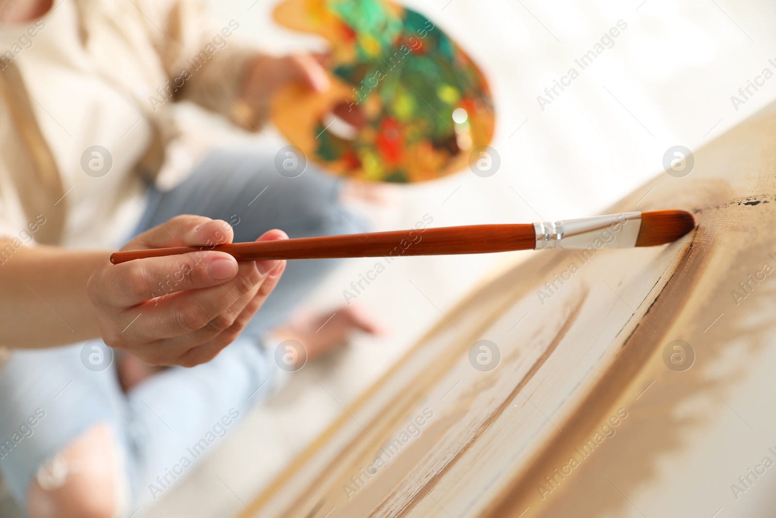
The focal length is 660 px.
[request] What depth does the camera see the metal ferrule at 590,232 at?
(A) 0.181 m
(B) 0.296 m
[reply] B
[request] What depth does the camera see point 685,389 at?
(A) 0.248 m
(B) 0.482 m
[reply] A
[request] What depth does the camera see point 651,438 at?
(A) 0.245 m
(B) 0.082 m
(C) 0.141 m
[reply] A
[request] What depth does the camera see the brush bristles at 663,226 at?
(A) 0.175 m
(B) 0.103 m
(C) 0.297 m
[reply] C
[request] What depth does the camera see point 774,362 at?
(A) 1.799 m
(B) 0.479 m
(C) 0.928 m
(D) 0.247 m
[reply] D
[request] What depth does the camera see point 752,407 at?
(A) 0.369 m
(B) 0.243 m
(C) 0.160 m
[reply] B
